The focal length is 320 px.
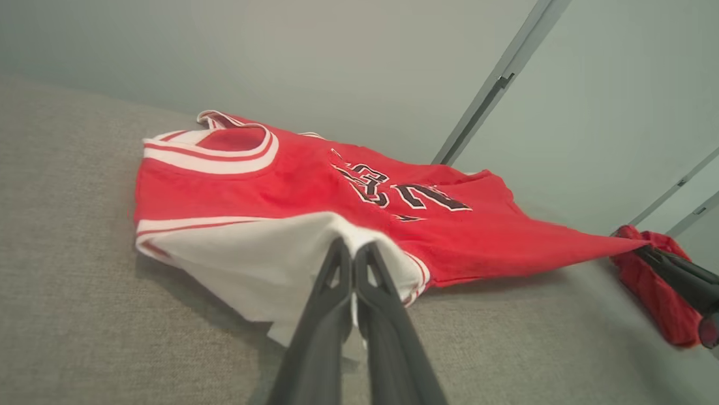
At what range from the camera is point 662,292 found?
0.36 meters

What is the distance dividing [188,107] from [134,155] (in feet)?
1.25

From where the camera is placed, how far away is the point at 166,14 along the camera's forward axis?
461 mm

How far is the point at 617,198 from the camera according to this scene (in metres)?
1.07

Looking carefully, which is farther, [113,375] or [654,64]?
[654,64]

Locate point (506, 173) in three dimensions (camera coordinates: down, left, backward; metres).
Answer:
(-0.077, -0.391, -0.867)

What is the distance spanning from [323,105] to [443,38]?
0.25 m

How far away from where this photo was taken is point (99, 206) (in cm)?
17.1

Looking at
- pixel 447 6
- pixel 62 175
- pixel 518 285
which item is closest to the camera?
pixel 62 175

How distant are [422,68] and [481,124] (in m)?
0.22

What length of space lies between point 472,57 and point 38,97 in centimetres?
64.0

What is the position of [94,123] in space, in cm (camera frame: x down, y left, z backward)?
(-5.7, 19.1, -22.7)

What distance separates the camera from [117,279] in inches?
5.64

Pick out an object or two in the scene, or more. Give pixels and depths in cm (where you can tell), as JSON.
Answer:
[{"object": "garment", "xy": [305, 189]}, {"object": "red cloth", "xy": [659, 292], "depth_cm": 36.2}]

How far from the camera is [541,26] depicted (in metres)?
0.64

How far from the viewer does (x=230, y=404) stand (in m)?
0.12

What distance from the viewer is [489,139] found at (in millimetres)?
785

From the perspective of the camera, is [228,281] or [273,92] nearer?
[228,281]
